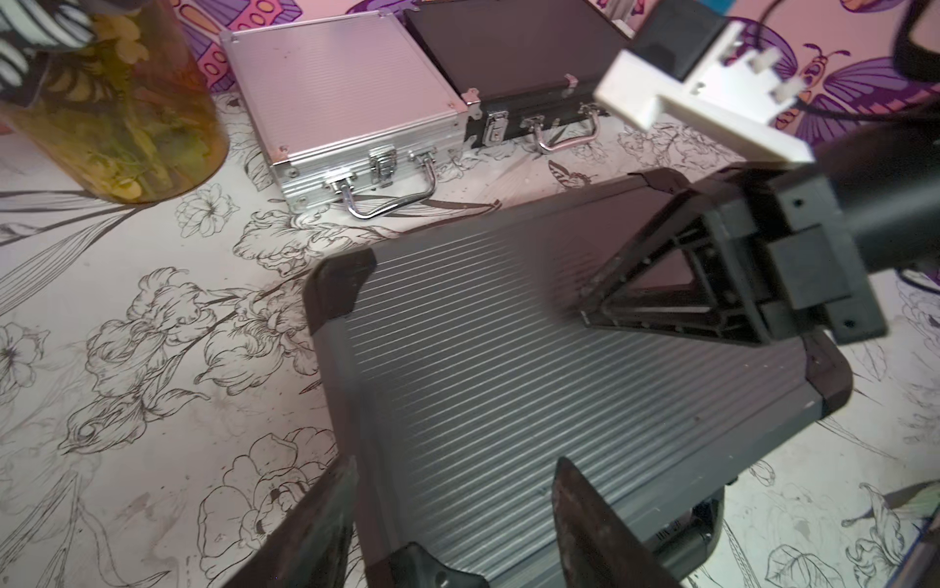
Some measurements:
Counting only the direction the gripper points, the large case at (357, 113) is ahead of the jaw tips by 12 in.
Measured in the wrist cam image, the large case at (357, 113)'s vertical distance from the end effector's aim line is 3 in up.
The distance from the fingertips to the handle at (530, 123) is 16 in.
Aligning the TCP with the large case at (357, 113) requires a shift to the left.
